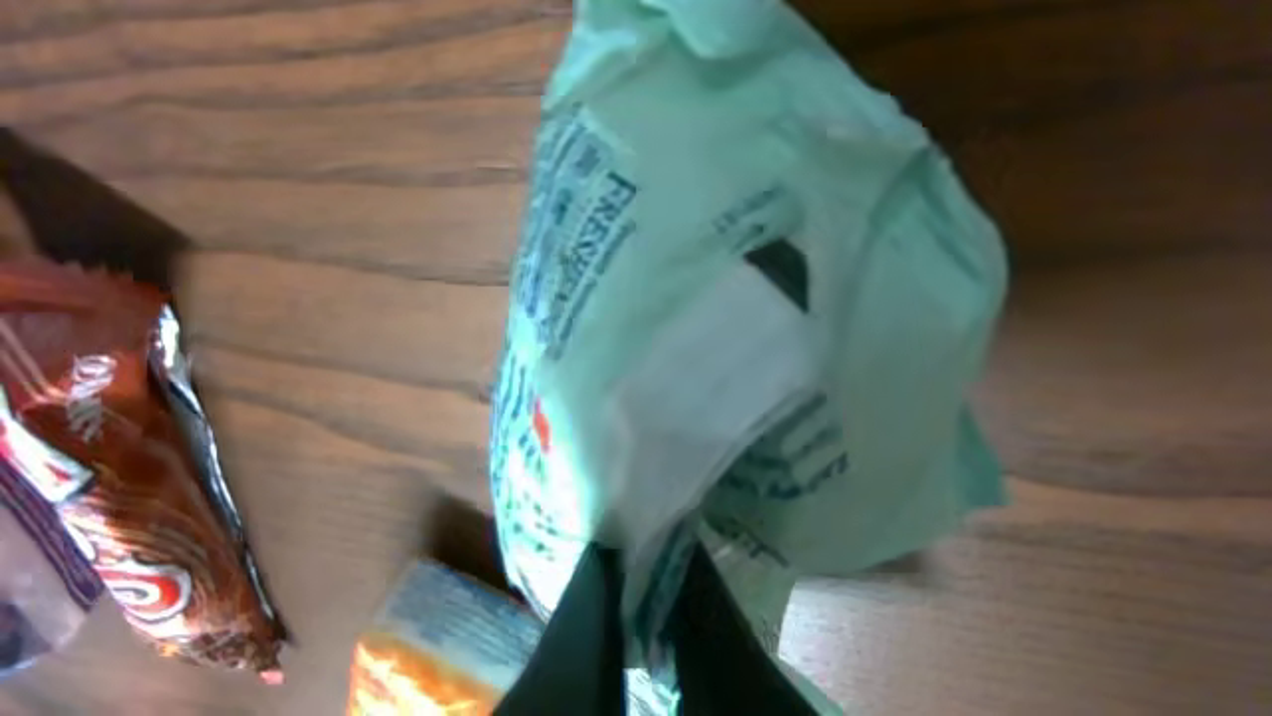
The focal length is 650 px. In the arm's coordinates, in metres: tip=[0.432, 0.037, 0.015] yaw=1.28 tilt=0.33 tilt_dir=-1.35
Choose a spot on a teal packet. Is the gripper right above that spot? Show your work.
Teal packet: at (762, 267)
Spot straight below the gripper: (672, 471)
Offset right in the picture ≈ 0.013 m
Offset up in the picture ≈ 0.053 m
Picture right, in the arm's axes = (cos(yaw), sin(yaw)) = (cos(1.28), sin(1.28)) = (0.287, 0.958)
Picture up, in the arm's axes = (-sin(yaw), cos(yaw)) = (-0.958, 0.287)
Move = offset right × picture right + offset up × picture up = 0.013 × (0.287, 0.958) + 0.053 × (-0.958, 0.287) = (-0.047, 0.028) m
New position = tip + move = (0.432, 0.037) + (-0.047, 0.028) = (0.385, 0.065) m
Distance to move = √((-0.047)² + 0.028²) = 0.055 m
Lined up (within 0.02 m)? 0.055 ≥ 0.02, so no
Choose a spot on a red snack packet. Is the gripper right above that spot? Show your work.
Red snack packet: at (104, 444)
Spot straight below the gripper: (672, 471)
Offset right in the picture ≈ -0.111 m
Offset up in the picture ≈ -0.004 m
Picture right, in the arm's axes = (cos(yaw), sin(yaw)) = (cos(1.28), sin(1.28)) = (0.287, 0.958)
Picture up, in the arm's axes = (-sin(yaw), cos(yaw)) = (-0.958, 0.287)
Move = offset right × picture right + offset up × picture up = -0.111 × (0.287, 0.958) + (-0.004) × (-0.958, 0.287) = (-0.028, -0.107) m
New position = tip + move = (0.432, 0.037) + (-0.028, -0.107) = (0.404, -0.070) m
Distance to move = √((-0.028)² + (-0.107)²) = 0.111 m
Lined up (within 0.02 m)? 0.111 ≥ 0.02, so no
